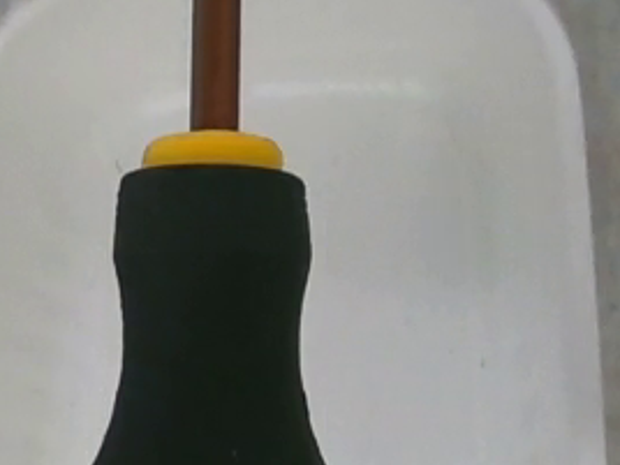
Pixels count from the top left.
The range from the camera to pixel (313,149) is 29.3 cm.
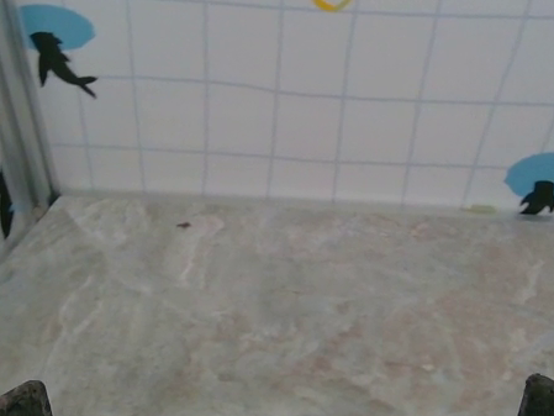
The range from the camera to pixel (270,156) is 54.1 cm.
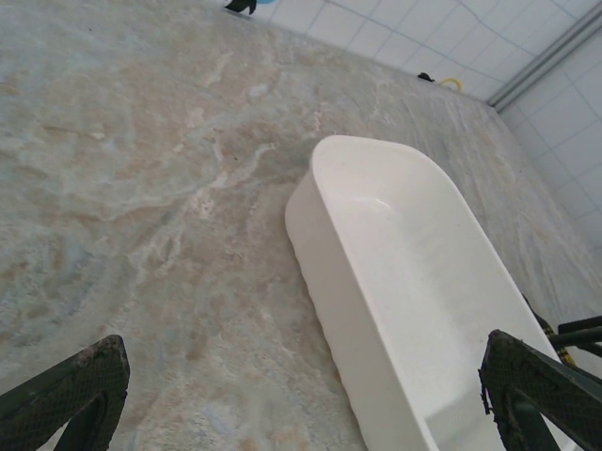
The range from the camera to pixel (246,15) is 47.7 cm.
